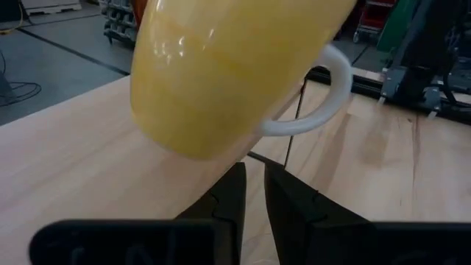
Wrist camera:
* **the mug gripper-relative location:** left 0.014 m; up 0.054 m; forward 0.001 m
